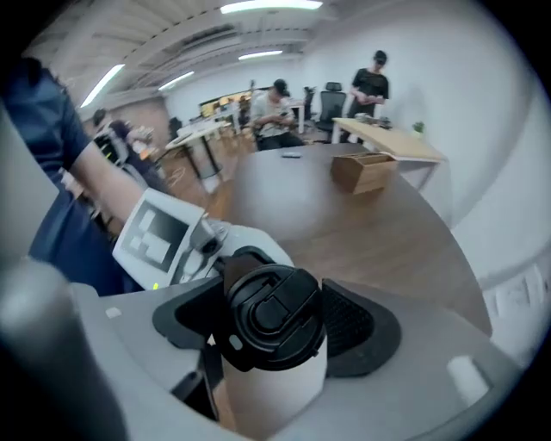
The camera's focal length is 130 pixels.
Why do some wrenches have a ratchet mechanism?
It lets you keep turning a fastener by swinging the handle back and forth without lifting the tool off.
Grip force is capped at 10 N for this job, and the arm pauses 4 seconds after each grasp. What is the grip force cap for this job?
10 N
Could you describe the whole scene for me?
A gripper is close to a white cup with a black lid, in front of a dark table with a brown box on it. Behind it is a bright office-like room with more tables, a chair and several people. Long lights run across the ceiling.
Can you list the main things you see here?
Gripper, lidded cup, tables, box, people, office chair, ceiling lights
What's the camera's distance to the spot at (x=343, y=220), in centimeters? Round it. Say it as you would aloud.
thirty-five centimetres
Of the open wooden box near (x=365, y=170) and the spot at (x=284, y=104), which has the smaller depth?
the open wooden box near (x=365, y=170)
Estimate the real-world distance between the spot at (x=177, y=179) and the open wooden box near (x=365, y=170). In centimeters, please. Round it. Say it as you would aloud.
two hundred ninety-six centimetres
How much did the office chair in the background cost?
Can't tell from the photo
